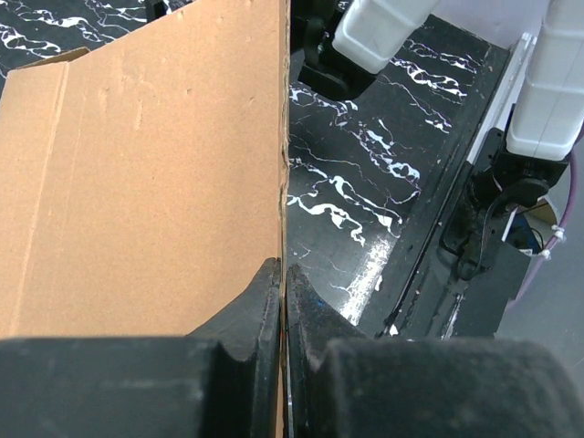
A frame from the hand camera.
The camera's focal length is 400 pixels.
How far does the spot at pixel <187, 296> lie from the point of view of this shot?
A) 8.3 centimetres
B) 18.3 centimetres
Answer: B)
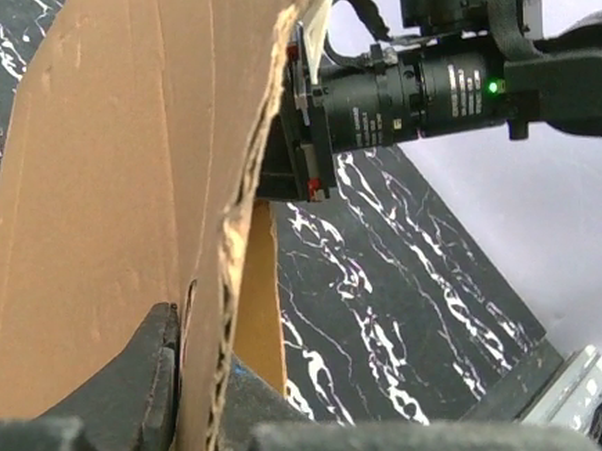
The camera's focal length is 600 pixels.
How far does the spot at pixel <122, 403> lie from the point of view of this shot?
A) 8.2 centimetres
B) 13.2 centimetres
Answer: A)
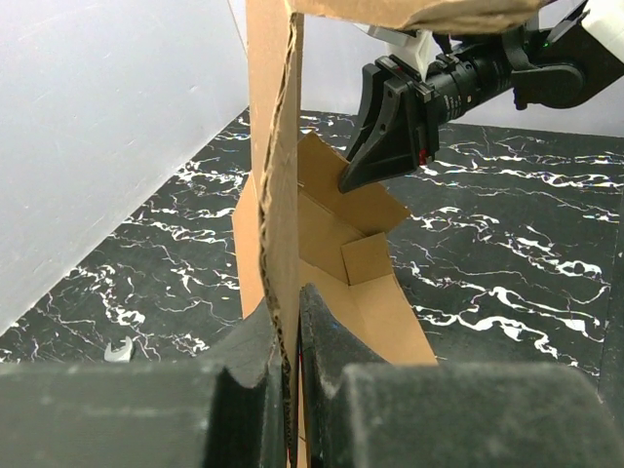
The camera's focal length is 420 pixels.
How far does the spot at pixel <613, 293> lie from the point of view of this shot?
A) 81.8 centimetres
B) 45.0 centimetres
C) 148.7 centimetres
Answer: B)
